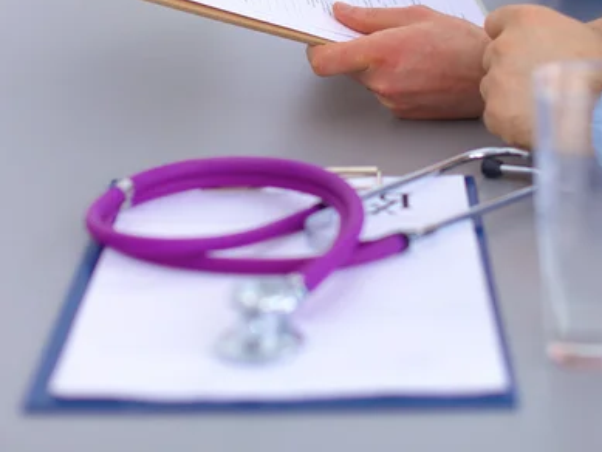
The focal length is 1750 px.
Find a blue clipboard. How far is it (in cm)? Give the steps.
Pixel: (121, 404)
Edges: (37, 372), (506, 353)
Span in the image = √((506 - 37)² + (372 - 353)²) = 469 px
Real span ≈ 22.2 cm
Distance = focal length · real span / span in the image = 1750 · 22.2 / 469 = 82.8 cm
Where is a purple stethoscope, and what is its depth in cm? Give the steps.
Pixel: (294, 271)
Edges: (99, 243), (530, 194)
Span in the image = √((530 - 99)² + (243 - 194)²) = 434 px
Real span ≈ 22.9 cm
Distance = focal length · real span / span in the image = 1750 · 22.9 / 434 = 92.3 cm
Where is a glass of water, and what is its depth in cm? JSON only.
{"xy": [599, 209], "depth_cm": 82.5}
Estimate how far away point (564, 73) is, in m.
0.79
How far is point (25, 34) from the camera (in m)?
1.44
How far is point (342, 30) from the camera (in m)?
1.24
